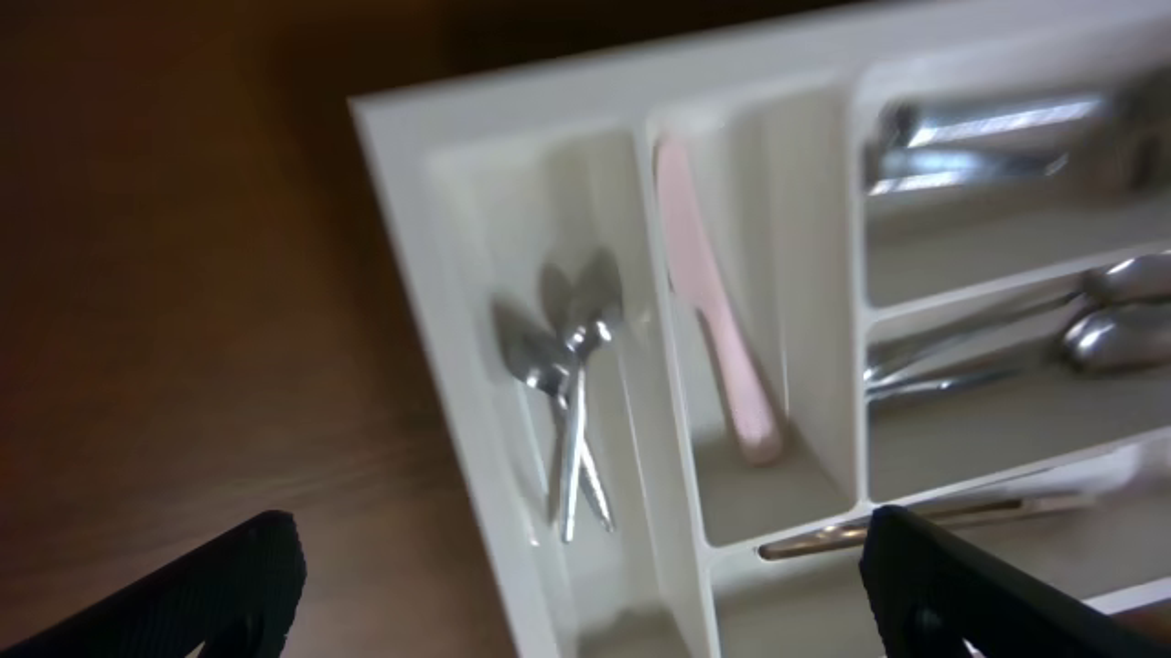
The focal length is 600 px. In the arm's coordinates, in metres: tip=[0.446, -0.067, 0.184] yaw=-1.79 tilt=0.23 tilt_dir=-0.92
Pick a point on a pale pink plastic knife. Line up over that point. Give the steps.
Pale pink plastic knife: at (698, 284)
Spot straight below the gripper: (526, 291)
Offset right in the image ≈ 0.081 m
Offset up in the image ≈ 0.002 m
Image right, in the arm's axes = (cos(yaw), sin(yaw)) = (cos(-1.79), sin(-1.79)) = (-0.217, -0.976)
Image up, in the arm's axes = (-sin(yaw), cos(yaw)) = (0.976, -0.217)
Move = offset right × image right + offset up × image up = 0.081 × (-0.217, -0.976) + 0.002 × (0.976, -0.217) = (-0.016, -0.079) m
New position = tip + move = (0.446, -0.067) + (-0.016, -0.079) = (0.430, -0.146) m
Length of the move = √((-0.016)² + (-0.079)²) = 0.081 m
Lined up to begin with (within 0.02 m)? 0.081 ≥ 0.02, so no
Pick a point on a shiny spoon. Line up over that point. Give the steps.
Shiny spoon: at (1117, 340)
Spot straight below the gripper: (526, 291)
Offset right in the image ≈ 0.306 m
Offset up in the image ≈ -0.029 m
Image right, in the arm's axes = (cos(yaw), sin(yaw)) = (cos(-1.79), sin(-1.79)) = (-0.217, -0.976)
Image up, in the arm's axes = (-sin(yaw), cos(yaw)) = (0.976, -0.217)
Move = offset right × image right + offset up × image up = 0.306 × (-0.217, -0.976) + (-0.029) × (0.976, -0.217) = (-0.095, -0.292) m
New position = tip + move = (0.446, -0.067) + (-0.095, -0.292) = (0.351, -0.359) m
Length of the move = √((-0.095)² + (-0.292)²) = 0.307 m
Lined up to begin with (within 0.02 m)? 0.307 ≥ 0.02, so no
